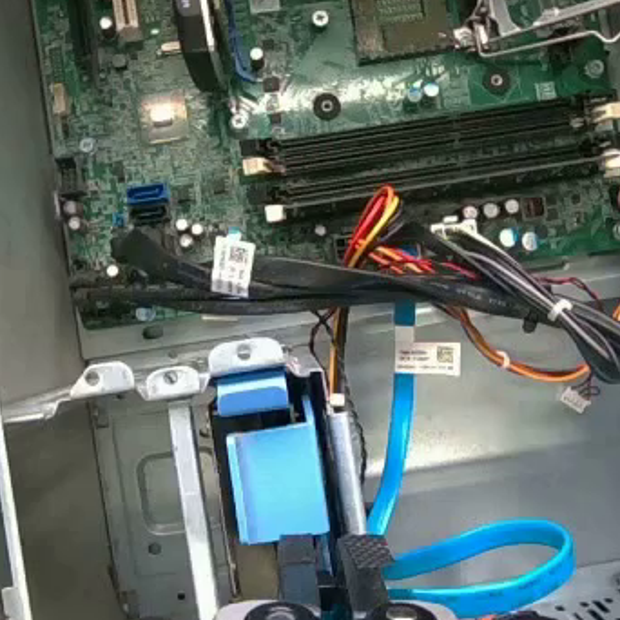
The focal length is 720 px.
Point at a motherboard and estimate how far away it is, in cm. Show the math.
Pixel: (283, 31)
Edges: (44, 66), (608, 66)
Apparent span = 608 − 44 = 564 px
Actual span ≈ 24.5 cm
Depth = focal length × actual span / apparent span = 720 × 24.5 / 564 = 31.3 cm
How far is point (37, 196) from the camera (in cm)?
27.7
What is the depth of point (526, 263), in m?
0.318
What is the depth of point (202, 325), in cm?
32.1
